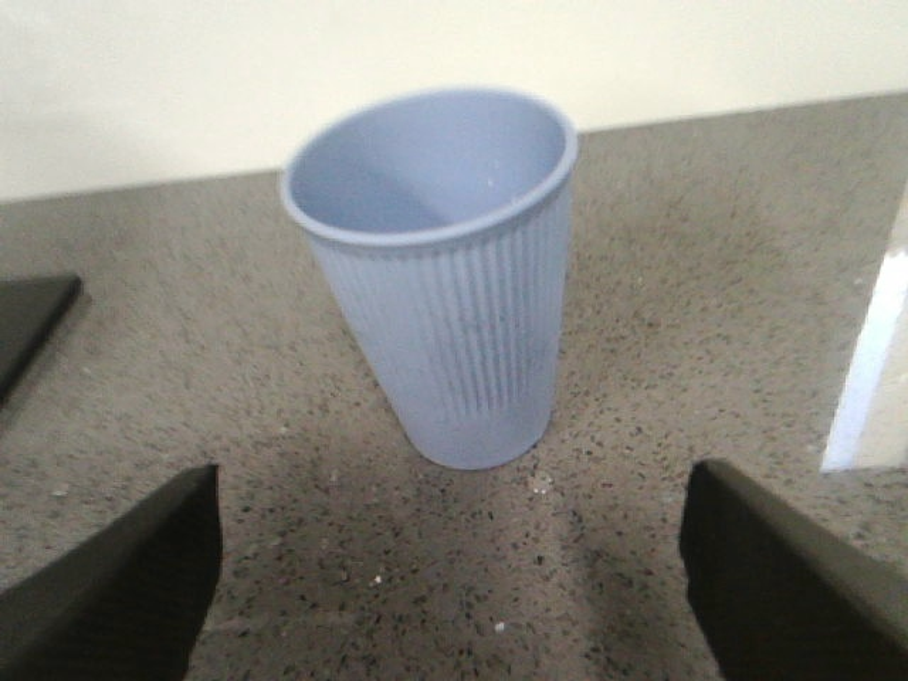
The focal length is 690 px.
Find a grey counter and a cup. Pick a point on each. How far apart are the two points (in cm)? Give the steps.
Grey counter: at (683, 284), depth ≈ 30.0 cm
Cup: at (439, 284), depth ≈ 17.2 cm
Gap in the image plane ≈ 10.2 cm
Depth gap = 30.0 - 17.2 = 12.8 cm
Straight-line distance = sqrt(gap in the image plane^2 + depth gap^2) = sqrt(10.2^2 + 12.8^2) = 16.4 cm
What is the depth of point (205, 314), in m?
0.337
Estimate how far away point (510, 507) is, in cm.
22.8
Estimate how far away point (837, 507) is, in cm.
21.2
